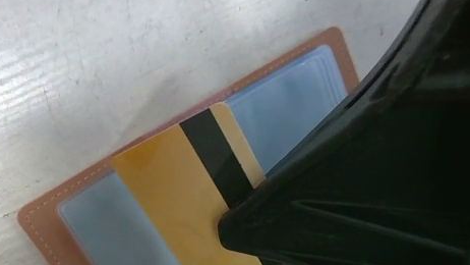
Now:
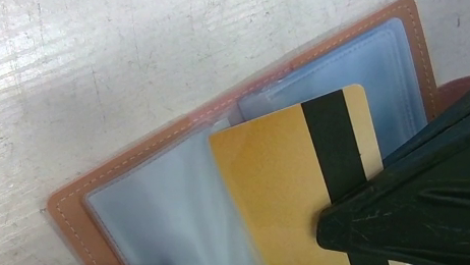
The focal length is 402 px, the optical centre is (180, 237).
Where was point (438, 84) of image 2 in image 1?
hidden
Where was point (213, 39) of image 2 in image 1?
[152, 57]
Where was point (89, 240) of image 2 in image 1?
[50, 241]
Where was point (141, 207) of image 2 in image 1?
[97, 209]
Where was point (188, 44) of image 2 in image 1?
[130, 62]
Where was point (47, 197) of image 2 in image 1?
[10, 204]
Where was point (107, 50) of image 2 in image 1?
[56, 71]
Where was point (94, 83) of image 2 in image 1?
[46, 100]
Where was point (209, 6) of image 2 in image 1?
[146, 28]
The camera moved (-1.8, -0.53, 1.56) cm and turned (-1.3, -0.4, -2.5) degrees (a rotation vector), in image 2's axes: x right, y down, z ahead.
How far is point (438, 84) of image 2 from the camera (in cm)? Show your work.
Match in image 1: hidden, so can't triangulate
Depth by eye ≈ 17.3 cm
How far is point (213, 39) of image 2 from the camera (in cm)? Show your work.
Match in image 1: (152, 57)
Lens distortion: small
Without the rotation = (152, 57) rotated by (1.3, 0.4, 2.5) degrees = (163, 45)
Parallax in x = 163 - 213 = -50 px
Pixels from centre = 163 - 180 = -17 px
Depth = (focal length * move right - pixels from centre * move ahead) / parallax = (402 * (-1.8) - (-17) * 1.56) / (-50) = (-723.6 - (-26.52)) / (-50) = -697.08 / (-50) = 13.9 cm
